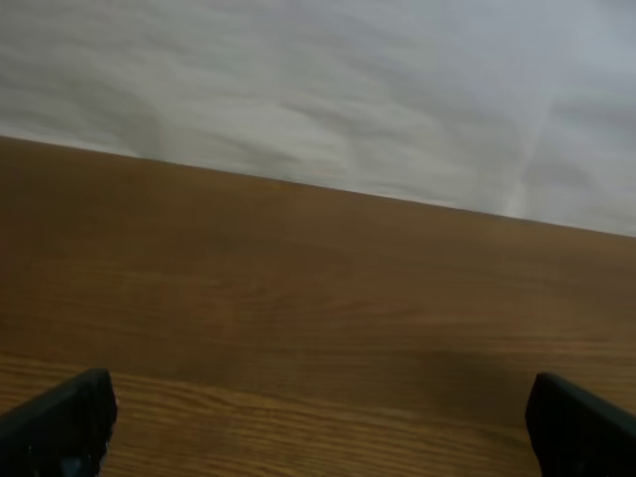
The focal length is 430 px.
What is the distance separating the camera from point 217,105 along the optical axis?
597mm

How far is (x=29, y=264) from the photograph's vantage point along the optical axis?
1.276 feet

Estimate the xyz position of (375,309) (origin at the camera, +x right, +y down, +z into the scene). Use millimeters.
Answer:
(55, 67, 407)

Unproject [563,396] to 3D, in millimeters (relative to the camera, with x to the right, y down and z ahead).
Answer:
(47, 30, 81)

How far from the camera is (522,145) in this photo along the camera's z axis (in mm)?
601

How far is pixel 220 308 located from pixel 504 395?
24.3 centimetres

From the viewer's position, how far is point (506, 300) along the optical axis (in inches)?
17.78

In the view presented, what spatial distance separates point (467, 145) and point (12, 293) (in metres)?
0.558

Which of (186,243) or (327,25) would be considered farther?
(327,25)

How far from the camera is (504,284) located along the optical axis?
481 millimetres

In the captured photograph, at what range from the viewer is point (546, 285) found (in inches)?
19.35

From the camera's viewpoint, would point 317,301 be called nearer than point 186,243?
Yes

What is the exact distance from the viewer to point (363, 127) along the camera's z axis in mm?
604

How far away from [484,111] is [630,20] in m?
0.189

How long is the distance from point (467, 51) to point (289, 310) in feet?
1.329

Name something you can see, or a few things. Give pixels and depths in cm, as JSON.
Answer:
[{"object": "pale wall", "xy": [325, 92], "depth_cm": 58.3}]

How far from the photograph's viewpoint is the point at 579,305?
465 mm

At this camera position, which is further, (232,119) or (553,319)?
(232,119)
